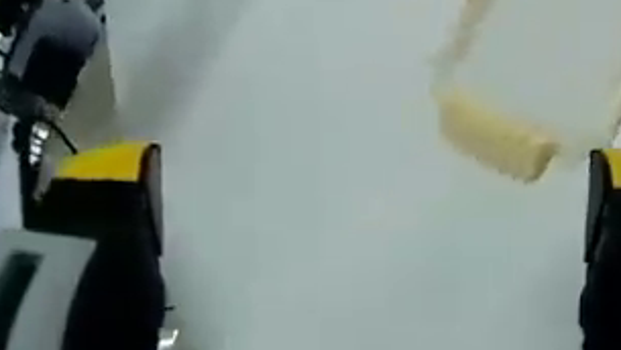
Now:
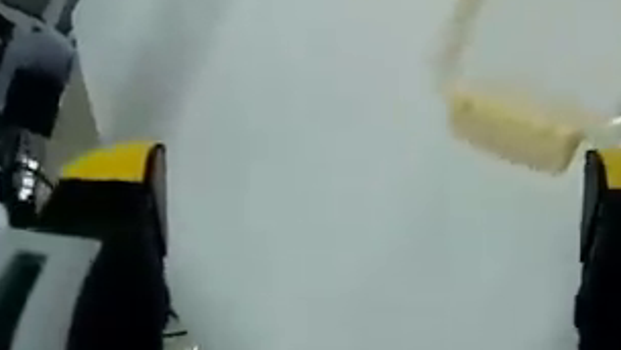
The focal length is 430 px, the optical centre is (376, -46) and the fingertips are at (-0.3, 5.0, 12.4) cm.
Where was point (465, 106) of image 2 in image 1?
[455, 114]
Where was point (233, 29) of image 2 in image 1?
[255, 23]
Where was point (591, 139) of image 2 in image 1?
[565, 150]
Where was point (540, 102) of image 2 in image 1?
[524, 114]
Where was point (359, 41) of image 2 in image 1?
[369, 45]
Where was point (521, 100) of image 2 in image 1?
[506, 111]
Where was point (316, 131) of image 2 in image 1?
[318, 125]
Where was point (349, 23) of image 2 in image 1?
[362, 27]
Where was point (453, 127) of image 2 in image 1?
[442, 132]
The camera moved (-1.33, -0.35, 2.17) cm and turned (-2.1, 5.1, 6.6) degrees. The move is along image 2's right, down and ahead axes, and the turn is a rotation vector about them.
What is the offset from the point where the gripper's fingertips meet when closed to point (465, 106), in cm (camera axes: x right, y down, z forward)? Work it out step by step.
In image 1: (455, 114)
Lens distortion: small
With the camera's turn undone = (455, 114) rotated by (2.1, -5.1, -6.6) degrees = (432, 87)
Parallax in x = 432 - 465 = -33 px
Pixels from centre = 432 - 376 = 56 px
Depth = (focal length * move right - pixels from centre * move ahead) / parallax = (430 * (-1.33) - 56 * 2.17) / (-33) = (-571.9 - 121.52) / (-33) = -693.42 / (-33) = 21.0 cm
Right of the camera ~ 4.6 cm
Down from the camera ~ 7.9 cm
From the fingertips = (right, down, depth) - fingertips = (4.6, 7.9, 21.0) - (-0.3, 5.0, 12.4) = (4.9, 2.9, 8.6) cm
If I closed now, would that point be between the fingertips? no
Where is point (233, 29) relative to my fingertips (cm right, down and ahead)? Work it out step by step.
In image 1: (255, 23)
Lens distortion: too large to triangulate
Depth ~ 36.2 cm
Right of the camera ~ -12.7 cm
Down from the camera ~ 6.7 cm
From the fingertips = (right, down, depth) - fingertips = (-12.7, 6.7, 36.2) - (-0.3, 5.0, 12.4) = (-12.4, 1.7, 23.8) cm
If I closed now, would that point be between the fingertips? no
